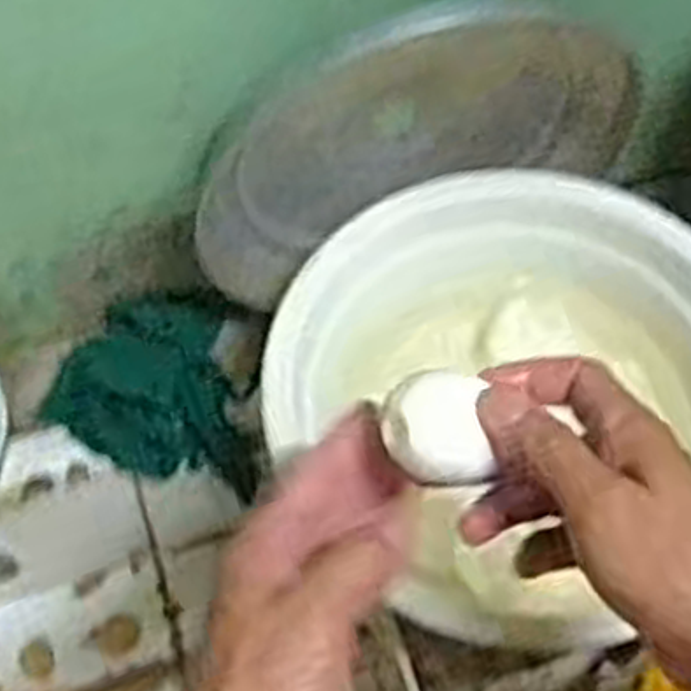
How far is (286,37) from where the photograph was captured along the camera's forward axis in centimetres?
58.8

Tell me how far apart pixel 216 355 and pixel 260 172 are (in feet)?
0.387

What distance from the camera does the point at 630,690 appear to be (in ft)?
1.913

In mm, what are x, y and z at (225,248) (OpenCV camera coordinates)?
(-61, -50, 658)

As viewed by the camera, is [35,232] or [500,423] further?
[35,232]

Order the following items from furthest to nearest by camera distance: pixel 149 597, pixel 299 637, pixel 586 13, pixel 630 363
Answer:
1. pixel 149 597
2. pixel 630 363
3. pixel 586 13
4. pixel 299 637

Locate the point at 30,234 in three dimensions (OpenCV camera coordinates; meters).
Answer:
(-0.161, -0.057, 0.666)

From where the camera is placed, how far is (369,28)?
0.597 metres

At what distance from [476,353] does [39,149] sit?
10.38 inches

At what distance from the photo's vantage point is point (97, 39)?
56.8 cm

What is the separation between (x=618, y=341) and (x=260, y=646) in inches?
13.44

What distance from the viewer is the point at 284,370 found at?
25.11 inches

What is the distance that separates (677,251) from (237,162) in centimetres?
23.2

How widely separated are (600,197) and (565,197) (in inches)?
0.73

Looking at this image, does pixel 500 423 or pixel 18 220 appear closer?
pixel 500 423

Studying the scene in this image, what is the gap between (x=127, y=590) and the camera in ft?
2.564

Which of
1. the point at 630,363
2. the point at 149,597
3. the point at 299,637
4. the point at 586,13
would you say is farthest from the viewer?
the point at 149,597

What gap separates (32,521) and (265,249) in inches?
8.87

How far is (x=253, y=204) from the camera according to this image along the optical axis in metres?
0.685

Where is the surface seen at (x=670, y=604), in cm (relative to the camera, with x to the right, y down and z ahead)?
(10.8, 8.6, 43.1)

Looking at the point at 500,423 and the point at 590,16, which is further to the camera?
the point at 590,16

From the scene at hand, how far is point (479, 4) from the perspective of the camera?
59.7 cm

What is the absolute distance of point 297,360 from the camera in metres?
0.642
